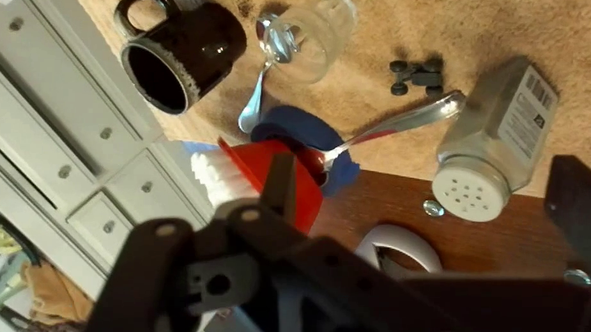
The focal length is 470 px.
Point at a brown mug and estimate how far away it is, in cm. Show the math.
Pixel: (193, 50)
Endpoints: (129, 77), (216, 2)
Size in the image = √((216 − 129)² + (77 − 2)²) = 115 px
Real size ≈ 10.4 cm
Distance = focal length × real size / size in the image = 470 × 10.4 / 115 = 42.5 cm
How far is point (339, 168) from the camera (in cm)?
46.1
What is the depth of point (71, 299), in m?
1.771
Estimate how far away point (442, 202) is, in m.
0.272
